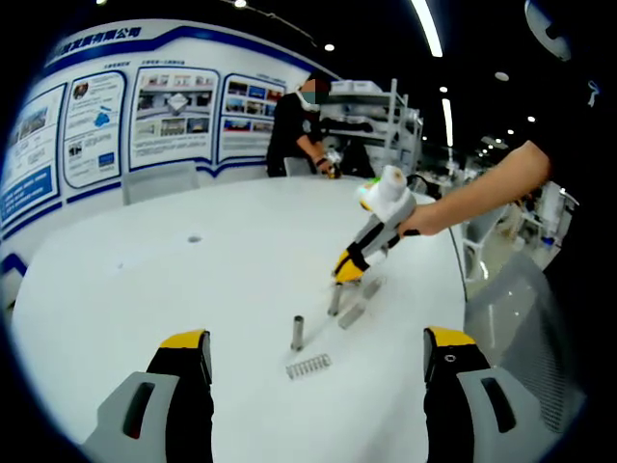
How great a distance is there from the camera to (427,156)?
4.318 meters

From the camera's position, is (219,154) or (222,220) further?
(219,154)

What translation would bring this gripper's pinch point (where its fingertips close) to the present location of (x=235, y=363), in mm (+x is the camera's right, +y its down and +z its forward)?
(-99, 96, 86)

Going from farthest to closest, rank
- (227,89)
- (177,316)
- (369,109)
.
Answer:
(369,109) > (227,89) > (177,316)

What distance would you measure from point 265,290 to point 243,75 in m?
2.569

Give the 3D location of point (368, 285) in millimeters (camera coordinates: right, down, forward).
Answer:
(105, 95, 375)

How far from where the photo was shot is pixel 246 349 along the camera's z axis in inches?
8.80

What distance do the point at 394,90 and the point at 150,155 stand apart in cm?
262.5

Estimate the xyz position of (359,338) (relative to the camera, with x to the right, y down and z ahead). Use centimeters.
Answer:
(6.4, 14.5, 26.2)

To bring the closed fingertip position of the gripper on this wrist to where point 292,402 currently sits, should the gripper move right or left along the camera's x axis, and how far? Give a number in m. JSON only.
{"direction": "left", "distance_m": 0.027}

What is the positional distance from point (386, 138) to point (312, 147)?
1075mm

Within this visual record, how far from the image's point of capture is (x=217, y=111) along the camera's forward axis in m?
1.768

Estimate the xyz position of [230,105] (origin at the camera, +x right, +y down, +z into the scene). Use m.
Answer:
(-0.954, -1.501, 1.858)

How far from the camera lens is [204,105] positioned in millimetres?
1617

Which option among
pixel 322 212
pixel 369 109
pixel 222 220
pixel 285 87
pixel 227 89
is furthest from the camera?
pixel 369 109

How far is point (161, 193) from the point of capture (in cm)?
79.7

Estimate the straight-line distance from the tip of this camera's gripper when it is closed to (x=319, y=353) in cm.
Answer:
15.1

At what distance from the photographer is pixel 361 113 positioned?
10.143 feet

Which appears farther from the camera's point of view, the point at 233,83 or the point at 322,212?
the point at 233,83

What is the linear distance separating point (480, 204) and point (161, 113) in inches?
90.94

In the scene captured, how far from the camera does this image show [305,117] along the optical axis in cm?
138.2

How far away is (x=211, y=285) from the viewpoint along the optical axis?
0.325 metres

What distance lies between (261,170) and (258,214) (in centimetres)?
218.2

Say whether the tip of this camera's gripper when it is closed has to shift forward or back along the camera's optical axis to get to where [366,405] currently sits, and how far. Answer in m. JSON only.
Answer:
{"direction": "forward", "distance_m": 0.050}

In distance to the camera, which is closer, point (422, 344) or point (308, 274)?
point (422, 344)

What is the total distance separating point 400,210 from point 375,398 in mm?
252

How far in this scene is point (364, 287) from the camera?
0.370 metres
